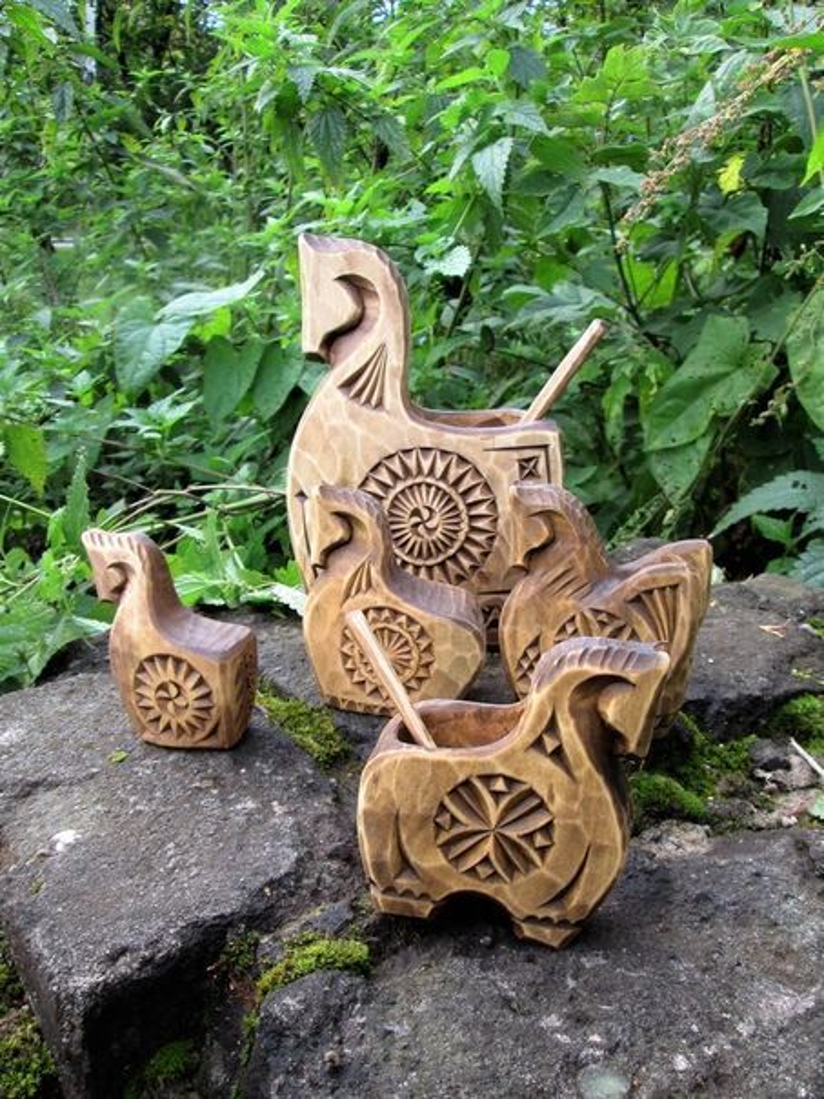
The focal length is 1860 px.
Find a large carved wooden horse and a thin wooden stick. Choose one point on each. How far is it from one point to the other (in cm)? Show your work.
Large carved wooden horse: at (404, 435), depth ≈ 95.6 cm
Thin wooden stick: at (390, 679), depth ≈ 79.0 cm
Offset across the image ≈ 11.4 cm
Depth offset = 95.6 - 79.0 = 16.6 cm
Total distance = √(offset across the image² + depth offset²) = √(11.4² + 16.6²) = 20.1 cm
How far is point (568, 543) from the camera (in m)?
0.881
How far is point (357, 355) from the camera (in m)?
0.960
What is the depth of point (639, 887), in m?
0.796
